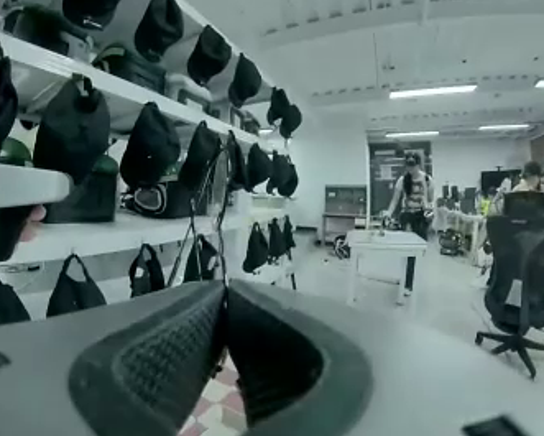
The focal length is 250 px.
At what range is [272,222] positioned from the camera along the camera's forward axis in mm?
1524

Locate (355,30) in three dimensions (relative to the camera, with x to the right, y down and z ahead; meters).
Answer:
(0.880, -1.717, 1.924)

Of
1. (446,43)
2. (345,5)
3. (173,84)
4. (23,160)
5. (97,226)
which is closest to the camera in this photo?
(23,160)

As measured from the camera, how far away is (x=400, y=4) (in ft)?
5.584

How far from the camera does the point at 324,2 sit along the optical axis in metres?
1.746

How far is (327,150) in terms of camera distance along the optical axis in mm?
4661

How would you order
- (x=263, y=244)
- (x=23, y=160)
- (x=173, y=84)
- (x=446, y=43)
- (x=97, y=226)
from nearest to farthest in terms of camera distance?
1. (x=23, y=160)
2. (x=97, y=226)
3. (x=173, y=84)
4. (x=263, y=244)
5. (x=446, y=43)

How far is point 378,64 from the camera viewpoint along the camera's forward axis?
2.887 metres

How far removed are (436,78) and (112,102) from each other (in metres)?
4.326

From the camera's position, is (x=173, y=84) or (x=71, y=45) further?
(x=173, y=84)

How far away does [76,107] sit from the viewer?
0.385 meters

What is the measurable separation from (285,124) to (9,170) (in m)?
1.634

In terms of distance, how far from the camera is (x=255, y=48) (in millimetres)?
2320

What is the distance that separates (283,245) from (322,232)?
3566 millimetres

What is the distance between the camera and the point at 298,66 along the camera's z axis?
2983 millimetres

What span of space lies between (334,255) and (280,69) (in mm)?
3170

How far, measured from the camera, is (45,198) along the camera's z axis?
5.84 inches

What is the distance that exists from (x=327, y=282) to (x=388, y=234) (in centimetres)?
117.0

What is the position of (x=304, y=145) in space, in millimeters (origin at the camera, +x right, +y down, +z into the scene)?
(677, -1404, 4790)

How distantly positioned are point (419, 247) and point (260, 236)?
4.312 ft

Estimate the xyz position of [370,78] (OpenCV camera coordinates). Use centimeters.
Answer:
(156.3, -200.7, 329.6)

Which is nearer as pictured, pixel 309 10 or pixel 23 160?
pixel 23 160
